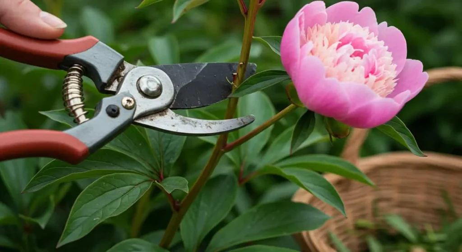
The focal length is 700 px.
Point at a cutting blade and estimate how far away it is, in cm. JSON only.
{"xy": [202, 82], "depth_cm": 36.8}
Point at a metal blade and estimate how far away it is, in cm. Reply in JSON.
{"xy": [191, 124], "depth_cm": 34.2}
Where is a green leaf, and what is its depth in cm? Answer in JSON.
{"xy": [85, 169], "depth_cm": 35.6}
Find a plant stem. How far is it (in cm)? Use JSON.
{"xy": [260, 128], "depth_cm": 33.7}
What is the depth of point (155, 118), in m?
0.344
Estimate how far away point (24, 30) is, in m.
0.345
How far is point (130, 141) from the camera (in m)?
0.374
